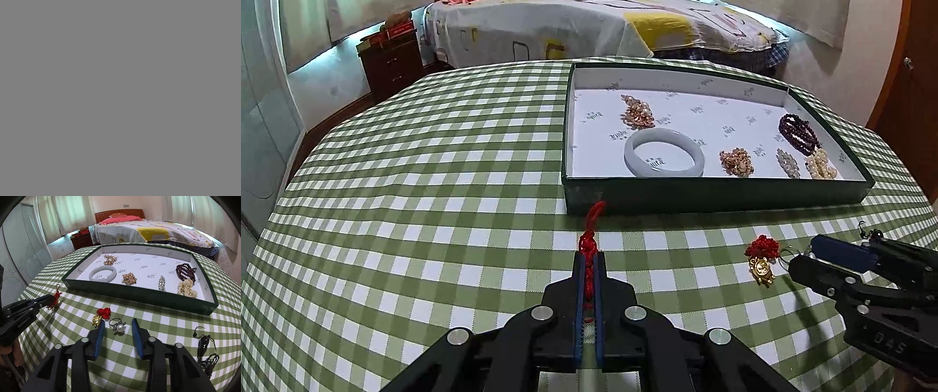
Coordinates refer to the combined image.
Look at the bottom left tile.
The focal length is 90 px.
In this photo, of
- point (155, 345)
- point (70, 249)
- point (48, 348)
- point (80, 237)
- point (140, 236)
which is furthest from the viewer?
point (70, 249)

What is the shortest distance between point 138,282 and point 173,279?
0.280 feet

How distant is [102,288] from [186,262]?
0.278 meters

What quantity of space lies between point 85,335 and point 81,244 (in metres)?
2.204

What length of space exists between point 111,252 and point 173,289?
0.263 m

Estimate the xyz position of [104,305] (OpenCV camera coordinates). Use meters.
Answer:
(-0.024, 0.011, 0.165)

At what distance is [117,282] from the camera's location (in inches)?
7.81

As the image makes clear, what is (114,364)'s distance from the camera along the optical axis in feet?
0.323

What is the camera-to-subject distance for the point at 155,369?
4.4 centimetres

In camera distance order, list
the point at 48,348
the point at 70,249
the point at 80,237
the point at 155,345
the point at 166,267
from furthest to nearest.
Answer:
the point at 70,249 > the point at 80,237 > the point at 166,267 > the point at 48,348 > the point at 155,345

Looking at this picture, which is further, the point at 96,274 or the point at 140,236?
the point at 140,236

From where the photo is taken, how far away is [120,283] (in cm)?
19.6

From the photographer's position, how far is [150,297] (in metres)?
0.137

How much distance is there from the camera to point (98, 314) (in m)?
0.148

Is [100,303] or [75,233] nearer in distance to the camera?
[100,303]

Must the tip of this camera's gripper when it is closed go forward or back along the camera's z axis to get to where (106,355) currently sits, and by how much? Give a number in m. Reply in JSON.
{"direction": "back", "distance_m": 0.021}

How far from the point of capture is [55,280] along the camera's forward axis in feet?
0.894

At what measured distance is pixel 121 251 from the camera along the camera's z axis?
0.988ft

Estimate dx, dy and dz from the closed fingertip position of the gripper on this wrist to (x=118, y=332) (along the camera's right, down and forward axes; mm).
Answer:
(-1, 11, 0)

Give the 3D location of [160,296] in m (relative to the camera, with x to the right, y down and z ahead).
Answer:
(0.063, -0.004, 0.125)

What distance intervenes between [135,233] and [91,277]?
0.392m

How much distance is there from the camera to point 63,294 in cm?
21.1

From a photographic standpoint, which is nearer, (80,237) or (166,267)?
(166,267)

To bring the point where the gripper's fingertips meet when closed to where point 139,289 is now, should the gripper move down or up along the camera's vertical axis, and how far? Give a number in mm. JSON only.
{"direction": "up", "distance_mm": 51}

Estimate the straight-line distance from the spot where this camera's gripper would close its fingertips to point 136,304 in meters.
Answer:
0.050

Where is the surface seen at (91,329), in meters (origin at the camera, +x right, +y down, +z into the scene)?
(-0.042, 0.048, 0.138)

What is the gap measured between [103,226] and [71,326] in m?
1.504
